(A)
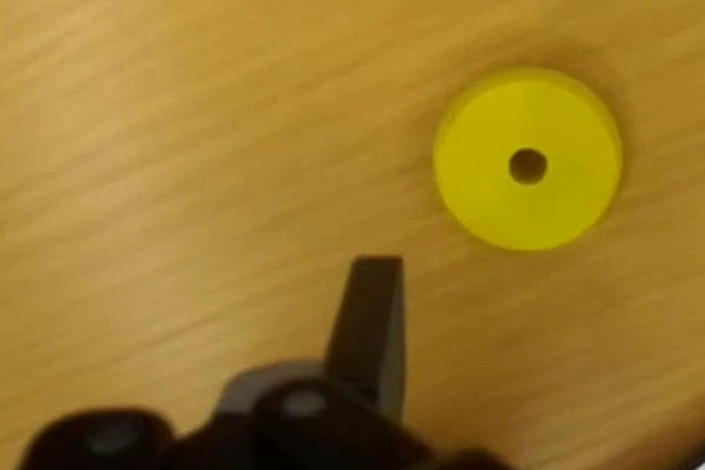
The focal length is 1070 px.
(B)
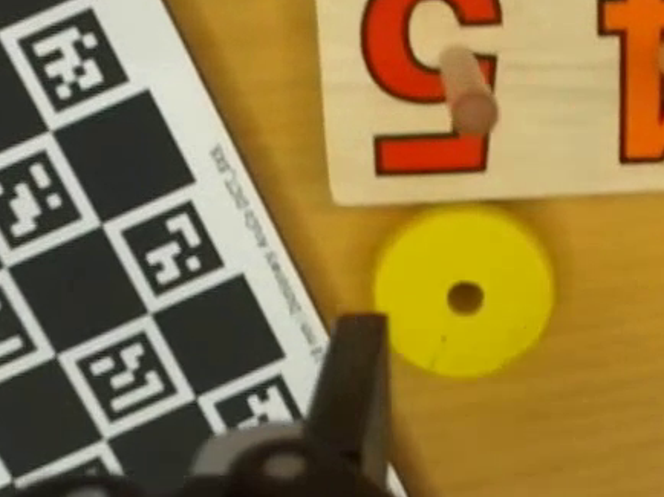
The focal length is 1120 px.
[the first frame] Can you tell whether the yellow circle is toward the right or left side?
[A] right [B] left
A

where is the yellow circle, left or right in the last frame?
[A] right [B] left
A

